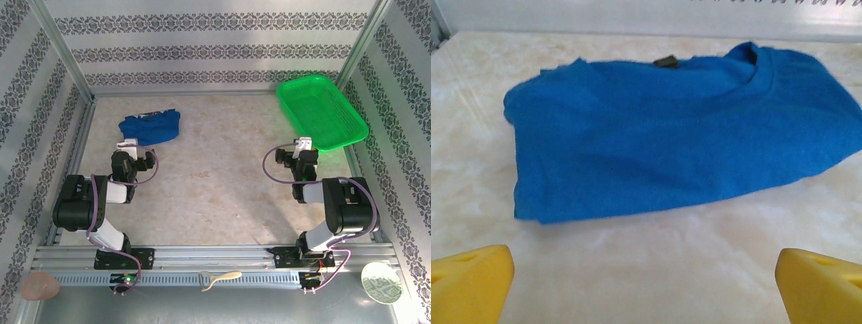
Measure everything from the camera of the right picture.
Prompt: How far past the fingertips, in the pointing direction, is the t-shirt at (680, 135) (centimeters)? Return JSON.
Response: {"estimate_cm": 9.4}

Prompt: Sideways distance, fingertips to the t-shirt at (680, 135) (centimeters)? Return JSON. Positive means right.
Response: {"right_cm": 2.3}

